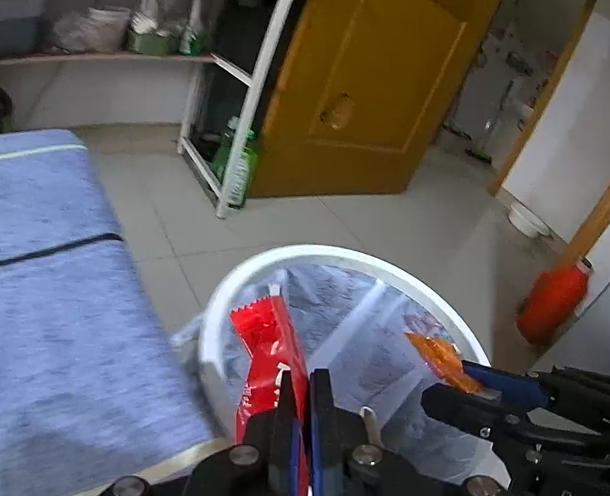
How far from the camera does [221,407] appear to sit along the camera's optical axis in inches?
7.38

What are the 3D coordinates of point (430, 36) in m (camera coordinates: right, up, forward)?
(0.426, 0.737, 1.086)

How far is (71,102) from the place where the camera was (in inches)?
37.01

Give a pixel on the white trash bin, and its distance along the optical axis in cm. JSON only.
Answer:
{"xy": [217, 316], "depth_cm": 23.8}

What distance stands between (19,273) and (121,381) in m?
0.10

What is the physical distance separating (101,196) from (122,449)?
0.669ft

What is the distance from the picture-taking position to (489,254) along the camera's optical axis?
4.961ft

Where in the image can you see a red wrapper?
(269, 346)

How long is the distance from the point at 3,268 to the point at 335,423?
0.719 ft

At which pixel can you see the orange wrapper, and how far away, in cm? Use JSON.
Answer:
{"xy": [436, 355], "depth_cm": 18.6}

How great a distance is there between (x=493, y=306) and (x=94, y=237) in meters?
1.27

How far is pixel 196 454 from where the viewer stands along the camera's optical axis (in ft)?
0.47

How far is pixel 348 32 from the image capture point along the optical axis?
93.2 centimetres

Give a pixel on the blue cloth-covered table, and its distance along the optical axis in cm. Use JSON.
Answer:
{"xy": [5, 304], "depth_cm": 16.1}

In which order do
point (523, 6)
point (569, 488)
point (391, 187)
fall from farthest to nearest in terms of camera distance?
point (523, 6) → point (391, 187) → point (569, 488)

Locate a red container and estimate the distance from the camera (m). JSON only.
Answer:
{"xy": [554, 301], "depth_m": 0.958}

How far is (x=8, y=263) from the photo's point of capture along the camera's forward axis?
0.18m

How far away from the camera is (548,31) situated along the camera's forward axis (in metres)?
2.49

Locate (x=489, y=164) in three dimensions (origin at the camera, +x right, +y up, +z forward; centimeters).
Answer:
(176.1, 83.4, 322.5)

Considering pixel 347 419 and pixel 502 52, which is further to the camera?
pixel 502 52

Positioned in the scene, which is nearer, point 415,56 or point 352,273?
point 352,273

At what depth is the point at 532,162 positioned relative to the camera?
2061 millimetres
